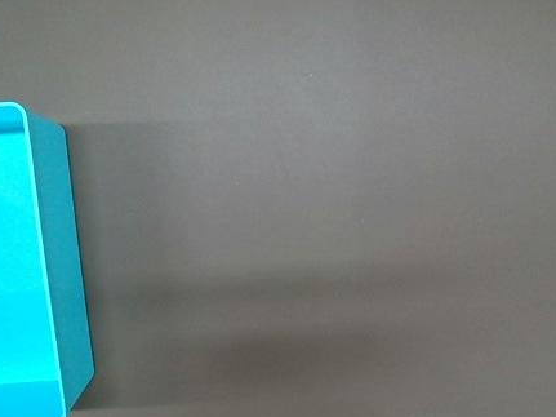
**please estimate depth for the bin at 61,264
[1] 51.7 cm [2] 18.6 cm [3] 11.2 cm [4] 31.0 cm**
1

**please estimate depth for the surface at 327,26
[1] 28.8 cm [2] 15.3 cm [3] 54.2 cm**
3

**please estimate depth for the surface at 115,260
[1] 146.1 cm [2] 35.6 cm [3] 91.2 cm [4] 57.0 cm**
4

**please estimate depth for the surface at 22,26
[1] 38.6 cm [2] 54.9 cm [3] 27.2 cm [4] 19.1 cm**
2

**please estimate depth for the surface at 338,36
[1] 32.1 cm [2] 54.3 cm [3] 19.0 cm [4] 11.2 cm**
2

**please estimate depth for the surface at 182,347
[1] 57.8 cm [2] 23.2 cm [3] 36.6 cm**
1

